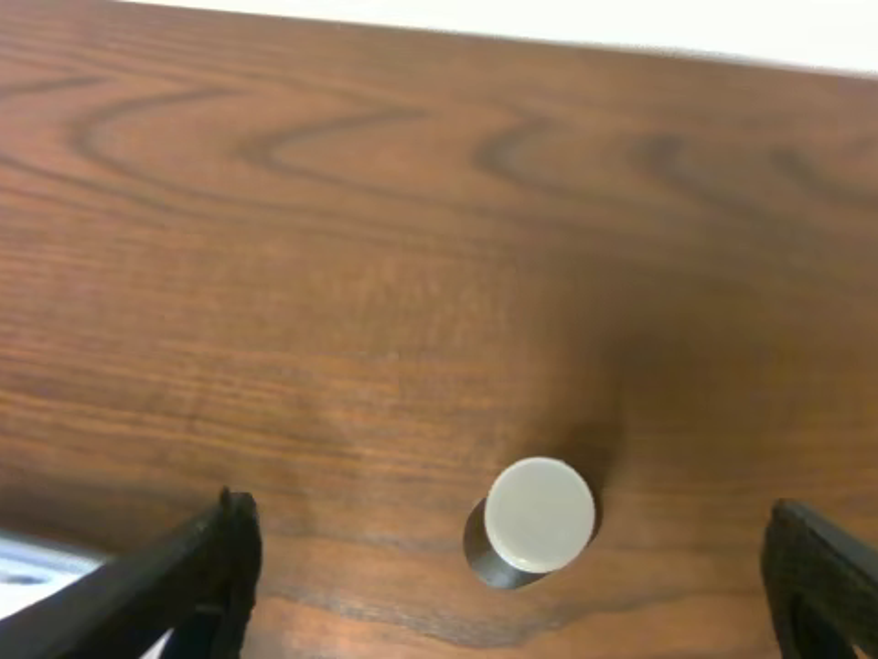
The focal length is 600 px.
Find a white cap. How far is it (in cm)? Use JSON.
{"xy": [538, 509], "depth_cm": 15.9}
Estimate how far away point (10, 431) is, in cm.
28.1
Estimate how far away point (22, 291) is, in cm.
30.8
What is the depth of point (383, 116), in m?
0.347
